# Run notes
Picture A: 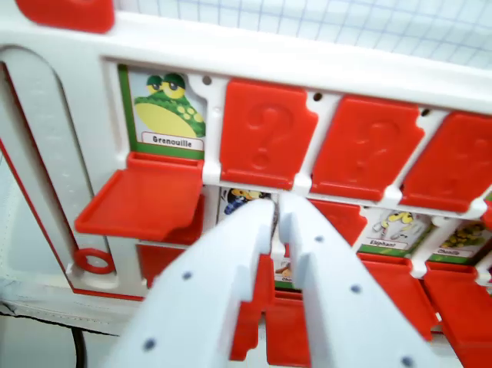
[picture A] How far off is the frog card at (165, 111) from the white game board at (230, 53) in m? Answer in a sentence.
It comes to 0.03 metres.
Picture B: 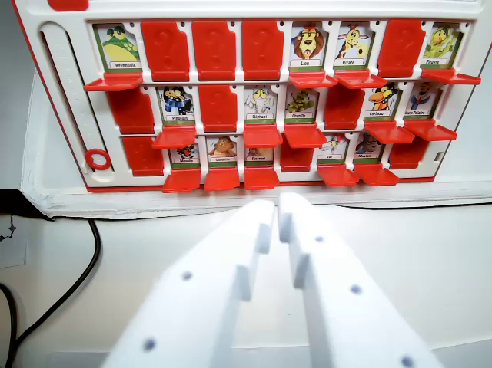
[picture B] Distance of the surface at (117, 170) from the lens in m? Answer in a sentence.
The surface at (117, 170) sits about 0.22 metres away.
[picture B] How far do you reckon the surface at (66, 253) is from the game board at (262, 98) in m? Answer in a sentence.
I'd say 0.22 metres.
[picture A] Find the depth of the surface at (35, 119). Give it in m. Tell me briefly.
Maybe 0.08 metres.
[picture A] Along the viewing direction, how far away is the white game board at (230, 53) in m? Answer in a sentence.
It's about 0.07 metres away.
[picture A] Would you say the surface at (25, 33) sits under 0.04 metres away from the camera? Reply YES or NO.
NO
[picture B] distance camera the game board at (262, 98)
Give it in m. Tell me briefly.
Looks like 0.21 metres.
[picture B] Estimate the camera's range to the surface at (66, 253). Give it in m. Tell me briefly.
Close to 0.24 metres.
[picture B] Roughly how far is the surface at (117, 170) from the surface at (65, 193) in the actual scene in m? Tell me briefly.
Estimated: 0.06 metres.
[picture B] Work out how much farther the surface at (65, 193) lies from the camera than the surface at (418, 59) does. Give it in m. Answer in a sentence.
I'd say 0.05 metres.
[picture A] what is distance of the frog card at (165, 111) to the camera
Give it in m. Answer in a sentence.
It's about 0.09 metres away.
